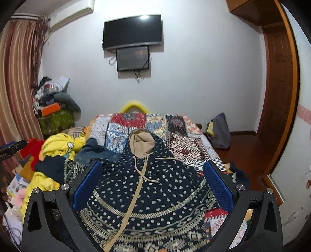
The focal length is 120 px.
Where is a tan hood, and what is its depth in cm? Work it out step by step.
Position in the image: (141, 143)
Edge pixels: (130, 149), (152, 137)
Span in the image = sqrt((152 - 130)^2 + (149 - 137)^2) = 25 px
Physical span: about 12.5 cm
Depth = focal length * physical span / span in the image = 120 * 12.5 / 25 = 60.0 cm
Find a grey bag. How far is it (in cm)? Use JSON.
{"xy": [219, 133], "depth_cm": 135.1}
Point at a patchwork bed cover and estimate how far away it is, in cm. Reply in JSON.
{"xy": [186, 147], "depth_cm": 63.0}
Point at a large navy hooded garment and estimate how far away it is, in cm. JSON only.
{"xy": [155, 190], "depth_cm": 34.9}
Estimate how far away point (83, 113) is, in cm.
159.1
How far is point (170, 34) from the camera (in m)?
1.117
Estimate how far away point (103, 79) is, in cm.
138.5
